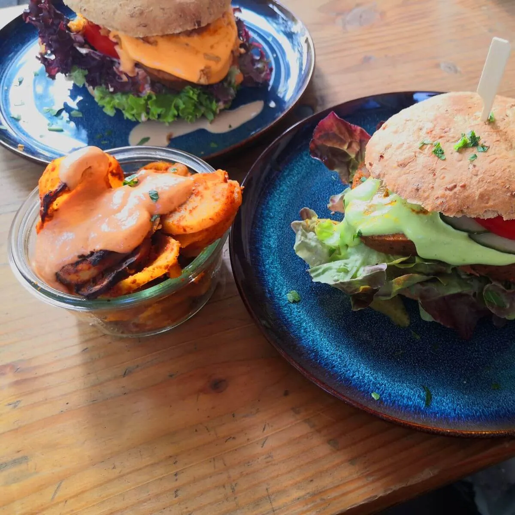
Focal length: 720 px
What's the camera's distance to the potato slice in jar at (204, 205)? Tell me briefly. The potato slice in jar at (204, 205) has a depth from the camera of 34.5 centimeters.
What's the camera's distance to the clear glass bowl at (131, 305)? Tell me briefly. The clear glass bowl at (131, 305) has a depth from the camera of 34.1 centimeters.
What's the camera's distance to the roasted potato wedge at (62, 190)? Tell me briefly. The roasted potato wedge at (62, 190) has a depth from the camera of 33.6 centimeters.
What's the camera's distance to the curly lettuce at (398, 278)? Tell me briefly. The curly lettuce at (398, 278) has a depth from the camera of 37.2 centimeters.
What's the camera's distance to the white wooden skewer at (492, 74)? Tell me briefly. The white wooden skewer at (492, 74) has a depth from the camera of 33.4 centimeters.
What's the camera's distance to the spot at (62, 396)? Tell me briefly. The spot at (62, 396) has a depth from the camera of 36.6 centimeters.
